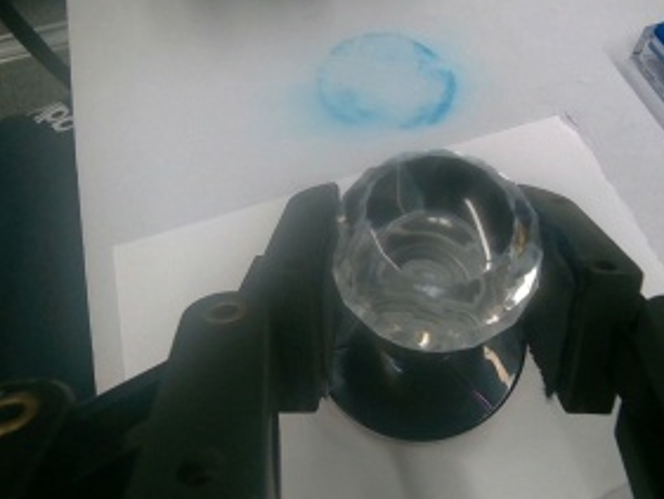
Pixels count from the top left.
> How much jaw opening does the round blue stamp imprint require?
4.8 centimetres
> So how far away from us is the round blue stamp imprint in this picture?
18.2 centimetres
